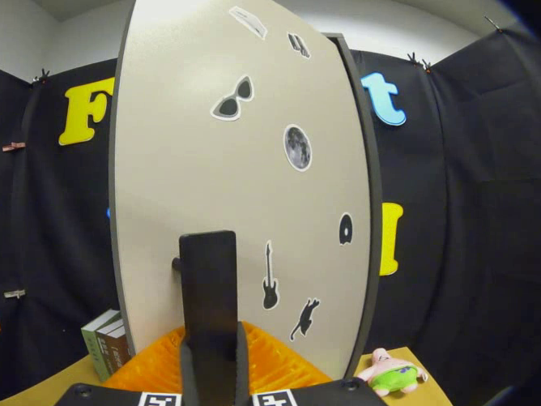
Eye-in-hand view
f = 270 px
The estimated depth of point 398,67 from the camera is 0.953m.
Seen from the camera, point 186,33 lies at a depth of 0.135m.
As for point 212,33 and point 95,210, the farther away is point 95,210.
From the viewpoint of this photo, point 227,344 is 0.111m away.
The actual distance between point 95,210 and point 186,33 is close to 0.790m.
